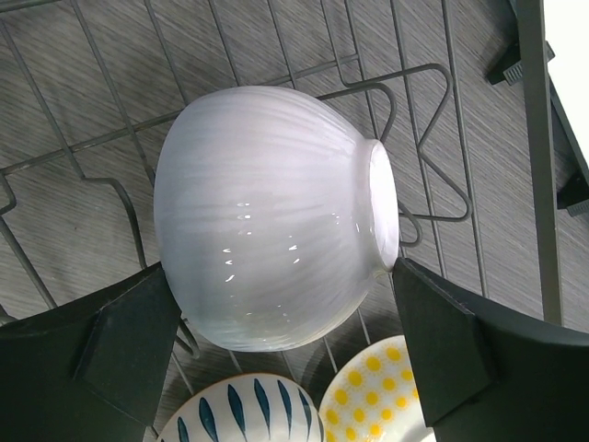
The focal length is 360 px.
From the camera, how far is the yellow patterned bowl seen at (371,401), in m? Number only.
0.236
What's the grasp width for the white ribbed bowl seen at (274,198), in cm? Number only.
8.4
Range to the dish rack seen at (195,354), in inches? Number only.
9.3
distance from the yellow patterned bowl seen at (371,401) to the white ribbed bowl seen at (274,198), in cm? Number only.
18.7
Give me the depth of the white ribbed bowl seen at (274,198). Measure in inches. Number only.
4.3
